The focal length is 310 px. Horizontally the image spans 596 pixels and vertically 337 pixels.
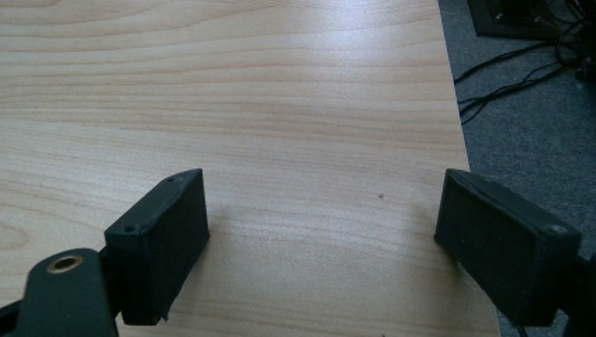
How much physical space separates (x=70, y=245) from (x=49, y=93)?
0.075 m

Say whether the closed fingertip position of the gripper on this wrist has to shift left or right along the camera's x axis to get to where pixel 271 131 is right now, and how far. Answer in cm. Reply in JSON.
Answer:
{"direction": "left", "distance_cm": 1.9}

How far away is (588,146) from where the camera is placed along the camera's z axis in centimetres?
93.5

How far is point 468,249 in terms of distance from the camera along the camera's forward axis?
0.076 m

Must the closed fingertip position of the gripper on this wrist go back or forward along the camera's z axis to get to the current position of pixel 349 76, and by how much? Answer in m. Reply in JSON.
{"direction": "forward", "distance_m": 0.024}

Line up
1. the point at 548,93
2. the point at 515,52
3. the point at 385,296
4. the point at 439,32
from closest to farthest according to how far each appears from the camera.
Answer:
the point at 385,296
the point at 439,32
the point at 548,93
the point at 515,52

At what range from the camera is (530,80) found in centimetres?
106.7

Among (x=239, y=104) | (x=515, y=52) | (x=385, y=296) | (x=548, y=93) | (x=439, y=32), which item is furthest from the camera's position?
(x=515, y=52)

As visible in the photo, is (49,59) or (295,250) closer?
(295,250)

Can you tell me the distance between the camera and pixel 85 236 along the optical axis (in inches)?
4.08

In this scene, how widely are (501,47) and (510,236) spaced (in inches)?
54.70

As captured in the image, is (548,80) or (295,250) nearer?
(295,250)

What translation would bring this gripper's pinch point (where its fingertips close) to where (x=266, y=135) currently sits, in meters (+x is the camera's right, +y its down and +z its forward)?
(-0.021, -0.020, 0.010)

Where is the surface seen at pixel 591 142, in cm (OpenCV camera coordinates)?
(91.0, -8.0, 94.2)

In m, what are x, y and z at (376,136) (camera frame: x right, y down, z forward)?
(0.031, -0.012, 0.121)

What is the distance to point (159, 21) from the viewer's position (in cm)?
15.7

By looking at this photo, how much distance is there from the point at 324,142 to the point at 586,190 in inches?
43.60

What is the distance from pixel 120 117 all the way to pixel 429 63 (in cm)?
13.8

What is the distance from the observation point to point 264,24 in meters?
0.154

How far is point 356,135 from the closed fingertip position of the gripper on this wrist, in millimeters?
26

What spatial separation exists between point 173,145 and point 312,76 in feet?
0.218

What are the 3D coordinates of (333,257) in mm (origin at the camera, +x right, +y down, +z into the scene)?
(12, 29, 99)

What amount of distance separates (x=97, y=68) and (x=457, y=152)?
16.2 cm

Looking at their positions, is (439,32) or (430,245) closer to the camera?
(430,245)

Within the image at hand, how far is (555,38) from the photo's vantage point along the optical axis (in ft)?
3.757

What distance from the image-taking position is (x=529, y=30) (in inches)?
45.80

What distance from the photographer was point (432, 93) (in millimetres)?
132
